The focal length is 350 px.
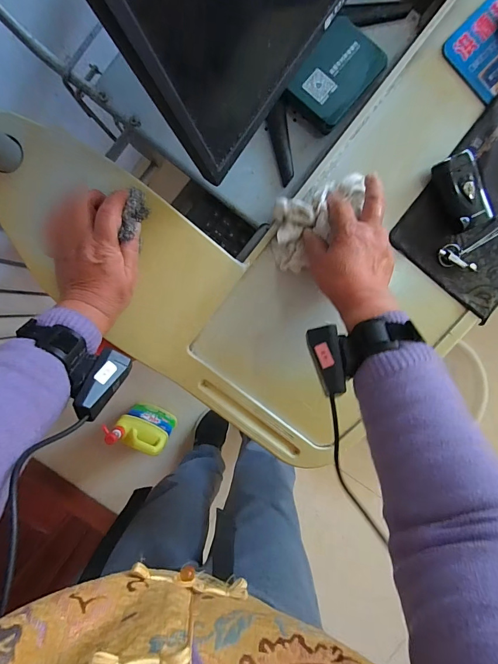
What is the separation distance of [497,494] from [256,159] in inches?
17.51

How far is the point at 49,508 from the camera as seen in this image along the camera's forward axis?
100.2cm

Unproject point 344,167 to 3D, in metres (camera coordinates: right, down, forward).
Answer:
(0.123, -0.211, 0.449)

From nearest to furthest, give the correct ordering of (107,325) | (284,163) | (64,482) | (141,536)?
(107,325) < (284,163) < (141,536) < (64,482)

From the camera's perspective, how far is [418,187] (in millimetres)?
453

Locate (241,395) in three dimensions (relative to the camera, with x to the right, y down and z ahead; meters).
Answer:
(-0.010, 0.086, 0.473)

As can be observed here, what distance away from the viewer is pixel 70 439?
3.526ft

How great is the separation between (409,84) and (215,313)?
1.243 ft

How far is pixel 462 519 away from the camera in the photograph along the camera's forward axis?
9.23 inches

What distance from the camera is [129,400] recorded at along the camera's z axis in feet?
3.637

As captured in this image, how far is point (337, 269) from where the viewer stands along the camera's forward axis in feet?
1.205

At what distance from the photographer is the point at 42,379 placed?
29.4 centimetres

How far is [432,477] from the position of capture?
25.4cm

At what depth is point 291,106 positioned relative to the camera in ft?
1.539

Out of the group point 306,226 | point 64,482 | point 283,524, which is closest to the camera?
point 306,226

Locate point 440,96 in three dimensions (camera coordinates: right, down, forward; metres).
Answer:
(0.244, -0.300, 0.445)

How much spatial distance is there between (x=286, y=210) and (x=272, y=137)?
4.96 inches

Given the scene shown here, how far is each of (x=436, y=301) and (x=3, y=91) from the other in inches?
27.32

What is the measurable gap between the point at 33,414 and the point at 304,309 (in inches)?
12.82

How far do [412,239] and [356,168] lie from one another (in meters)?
0.119

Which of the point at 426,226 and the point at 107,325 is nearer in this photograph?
the point at 107,325

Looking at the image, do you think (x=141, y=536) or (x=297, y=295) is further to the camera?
(x=141, y=536)
